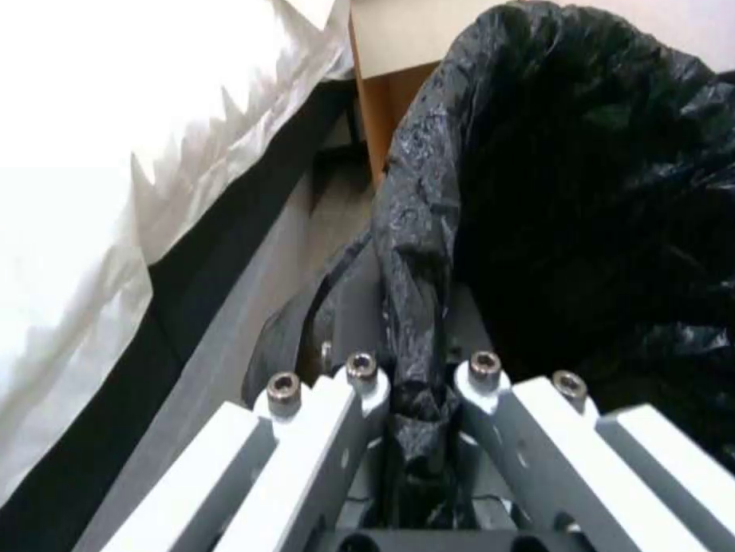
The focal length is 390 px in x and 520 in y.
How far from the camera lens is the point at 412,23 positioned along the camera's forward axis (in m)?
0.887

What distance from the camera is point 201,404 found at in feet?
1.537

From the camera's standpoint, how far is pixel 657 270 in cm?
18.8

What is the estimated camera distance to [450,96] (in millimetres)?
119

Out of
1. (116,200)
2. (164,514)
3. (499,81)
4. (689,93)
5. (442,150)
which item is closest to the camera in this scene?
(164,514)

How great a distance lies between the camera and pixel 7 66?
0.853 feet

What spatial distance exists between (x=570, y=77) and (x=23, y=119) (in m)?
0.336

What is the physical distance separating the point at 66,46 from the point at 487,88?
0.334m

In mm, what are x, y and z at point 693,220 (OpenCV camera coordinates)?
(146, -19, 174)

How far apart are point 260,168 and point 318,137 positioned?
1.032 ft

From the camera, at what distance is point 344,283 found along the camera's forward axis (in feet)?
0.386

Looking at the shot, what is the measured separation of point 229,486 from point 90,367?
12.40 inches

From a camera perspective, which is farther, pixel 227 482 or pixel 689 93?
pixel 689 93

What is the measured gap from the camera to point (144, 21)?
381 mm

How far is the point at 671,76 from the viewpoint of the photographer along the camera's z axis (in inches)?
6.16

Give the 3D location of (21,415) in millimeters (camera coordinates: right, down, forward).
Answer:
(-245, 74, 267)

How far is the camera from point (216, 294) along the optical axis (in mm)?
555

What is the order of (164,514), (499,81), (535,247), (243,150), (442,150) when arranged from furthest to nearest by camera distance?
1. (243,150)
2. (535,247)
3. (499,81)
4. (442,150)
5. (164,514)

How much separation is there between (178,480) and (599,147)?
182 mm

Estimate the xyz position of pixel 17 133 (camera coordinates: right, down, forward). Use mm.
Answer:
(-238, -73, 256)

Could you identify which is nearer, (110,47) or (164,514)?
(164,514)

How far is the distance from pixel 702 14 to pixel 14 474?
1497 mm

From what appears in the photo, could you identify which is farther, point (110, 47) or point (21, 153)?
point (110, 47)
